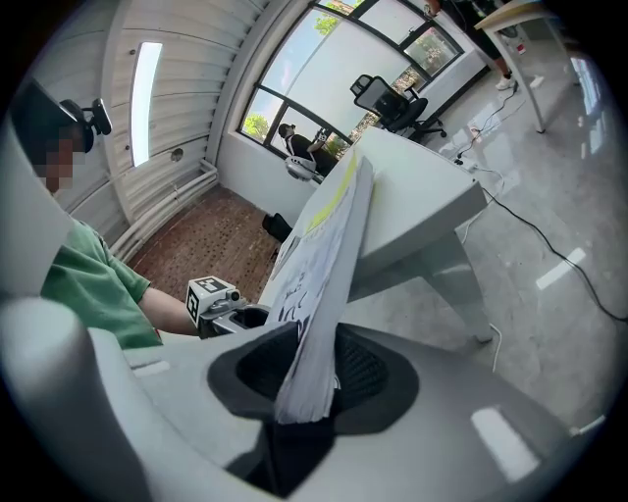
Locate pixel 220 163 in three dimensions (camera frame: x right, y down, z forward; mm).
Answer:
(-1914, -1771, 2386)

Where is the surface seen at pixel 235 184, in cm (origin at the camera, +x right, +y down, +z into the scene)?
(-166.9, -139.6, 270.2)

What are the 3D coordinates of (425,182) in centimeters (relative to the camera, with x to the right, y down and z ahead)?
(9.2, -5.8, 10.1)

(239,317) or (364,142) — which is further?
(364,142)

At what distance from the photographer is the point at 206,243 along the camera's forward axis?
2011 mm

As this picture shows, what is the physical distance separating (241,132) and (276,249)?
232.5 centimetres

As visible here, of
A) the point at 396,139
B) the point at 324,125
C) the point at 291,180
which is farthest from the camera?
the point at 291,180

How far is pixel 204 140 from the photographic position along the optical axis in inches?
73.75

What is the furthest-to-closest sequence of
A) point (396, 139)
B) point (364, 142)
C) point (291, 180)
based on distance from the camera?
point (291, 180) → point (364, 142) → point (396, 139)

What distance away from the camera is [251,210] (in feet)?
9.381

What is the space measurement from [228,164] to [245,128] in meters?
0.757

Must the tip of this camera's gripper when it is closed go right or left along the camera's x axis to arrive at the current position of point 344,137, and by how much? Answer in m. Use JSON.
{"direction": "right", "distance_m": 0.468}

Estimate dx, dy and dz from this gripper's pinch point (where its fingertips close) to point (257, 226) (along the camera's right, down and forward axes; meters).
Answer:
(-1.136, -0.537, 2.641)

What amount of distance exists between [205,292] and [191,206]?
2.911m

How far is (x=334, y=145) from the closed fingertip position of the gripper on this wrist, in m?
2.760

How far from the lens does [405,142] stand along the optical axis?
16.1cm

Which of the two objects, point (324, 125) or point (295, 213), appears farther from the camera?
point (295, 213)

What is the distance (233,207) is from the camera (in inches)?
103.45

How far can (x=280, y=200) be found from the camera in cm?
285.0

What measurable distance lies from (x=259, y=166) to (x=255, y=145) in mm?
381

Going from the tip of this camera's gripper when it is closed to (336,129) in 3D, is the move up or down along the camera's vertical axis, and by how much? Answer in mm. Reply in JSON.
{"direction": "up", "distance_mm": 1990}

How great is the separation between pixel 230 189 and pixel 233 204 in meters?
0.460

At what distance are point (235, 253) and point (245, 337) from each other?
2.505m

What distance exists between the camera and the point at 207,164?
7.157 ft

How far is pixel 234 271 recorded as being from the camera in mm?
2084

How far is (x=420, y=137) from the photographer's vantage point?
4.340 ft

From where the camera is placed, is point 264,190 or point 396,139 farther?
point 264,190
